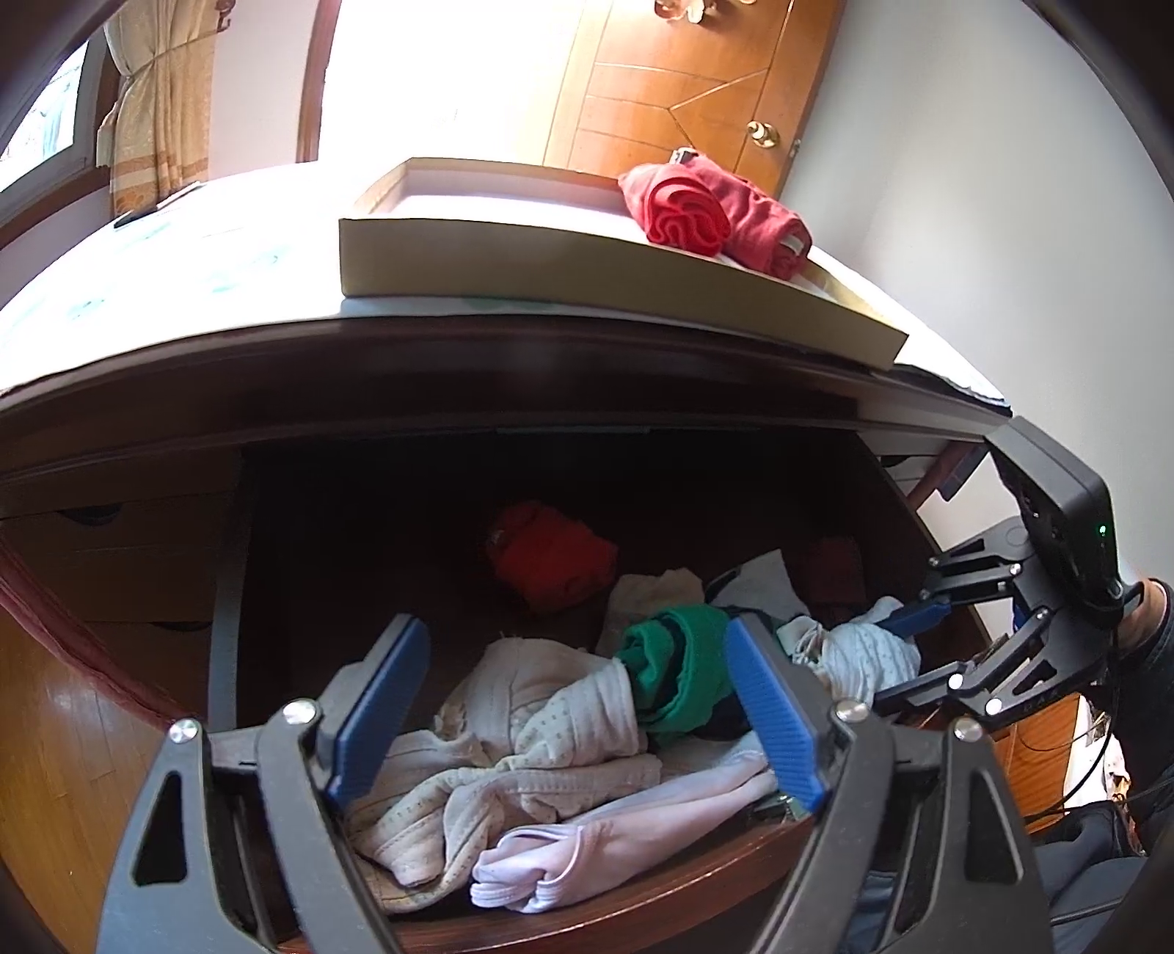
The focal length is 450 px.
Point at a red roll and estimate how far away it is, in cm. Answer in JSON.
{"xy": [549, 558], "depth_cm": 23.7}
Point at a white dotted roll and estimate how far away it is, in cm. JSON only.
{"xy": [865, 652], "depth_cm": 19.0}
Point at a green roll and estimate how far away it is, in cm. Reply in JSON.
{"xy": [676, 676], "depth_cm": 17.6}
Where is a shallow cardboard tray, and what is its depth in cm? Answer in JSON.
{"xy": [587, 255], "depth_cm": 15.1}
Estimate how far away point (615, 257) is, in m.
0.154
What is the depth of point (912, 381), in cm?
26.2
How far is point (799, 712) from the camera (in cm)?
7.3
